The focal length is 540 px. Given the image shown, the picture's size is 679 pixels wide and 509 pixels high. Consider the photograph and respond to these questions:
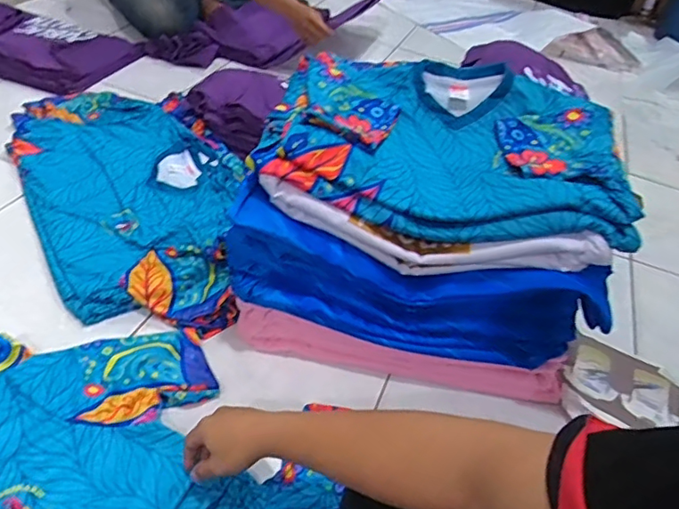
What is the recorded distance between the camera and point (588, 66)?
2.09 meters

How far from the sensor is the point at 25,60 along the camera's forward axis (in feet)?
4.81

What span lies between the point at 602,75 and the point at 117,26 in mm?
1804

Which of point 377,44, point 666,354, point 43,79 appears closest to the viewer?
point 666,354

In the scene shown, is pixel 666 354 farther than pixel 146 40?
No

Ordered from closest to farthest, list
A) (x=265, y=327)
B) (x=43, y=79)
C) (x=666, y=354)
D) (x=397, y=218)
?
(x=397, y=218), (x=265, y=327), (x=666, y=354), (x=43, y=79)

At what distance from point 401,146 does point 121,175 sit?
62.0 centimetres

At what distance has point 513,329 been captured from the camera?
79.5cm

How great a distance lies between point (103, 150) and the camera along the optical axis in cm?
116.4

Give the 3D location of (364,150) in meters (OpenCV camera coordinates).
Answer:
(0.035, -0.147, 0.764)

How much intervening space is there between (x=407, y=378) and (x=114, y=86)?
1.15 metres

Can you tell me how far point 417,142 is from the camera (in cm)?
82.6

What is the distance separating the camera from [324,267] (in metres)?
0.78

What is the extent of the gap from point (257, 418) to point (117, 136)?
2.746ft

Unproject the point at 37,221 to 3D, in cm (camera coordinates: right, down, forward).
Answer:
(-56.1, -6.3, 101.1)

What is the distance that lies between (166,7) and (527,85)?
47.16 inches

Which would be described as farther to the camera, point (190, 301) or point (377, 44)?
point (377, 44)

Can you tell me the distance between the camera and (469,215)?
0.72 metres

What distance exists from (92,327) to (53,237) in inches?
8.70

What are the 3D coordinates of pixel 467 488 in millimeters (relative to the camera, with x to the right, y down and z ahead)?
(110, 202, 470)

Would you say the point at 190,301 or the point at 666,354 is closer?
the point at 190,301

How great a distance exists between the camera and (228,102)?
1234mm

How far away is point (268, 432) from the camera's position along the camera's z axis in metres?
0.59
